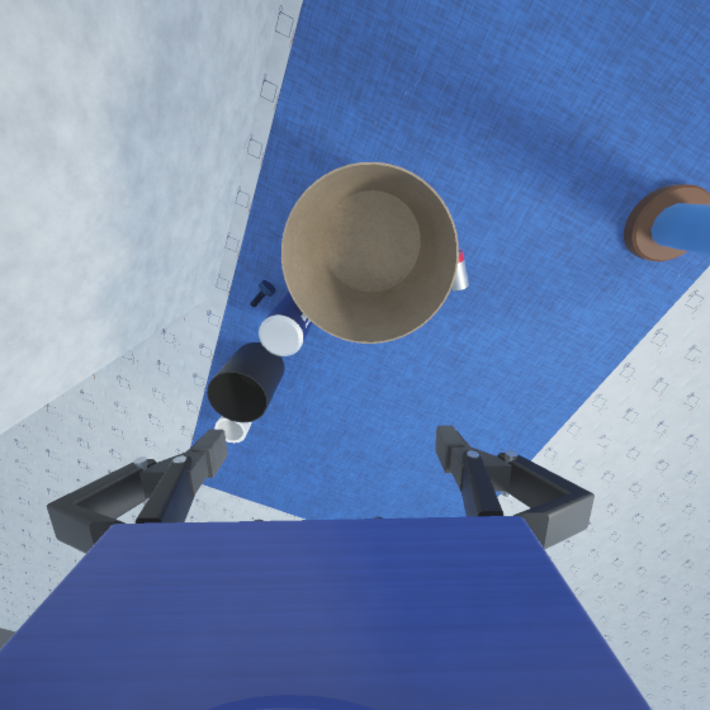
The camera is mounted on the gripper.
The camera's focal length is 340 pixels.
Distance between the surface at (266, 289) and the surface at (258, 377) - 5.0 in
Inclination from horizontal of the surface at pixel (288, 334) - 1 degree
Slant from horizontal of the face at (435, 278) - 80 degrees
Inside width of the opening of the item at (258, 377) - 3.3 in
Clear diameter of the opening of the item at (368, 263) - 7.1 in
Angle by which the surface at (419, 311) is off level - 82 degrees
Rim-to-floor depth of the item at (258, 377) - 3.7 in
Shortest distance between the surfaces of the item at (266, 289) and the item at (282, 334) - 0.6 in
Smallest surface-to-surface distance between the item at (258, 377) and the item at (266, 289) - 2.5 in
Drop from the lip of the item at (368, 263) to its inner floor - 5.0 in
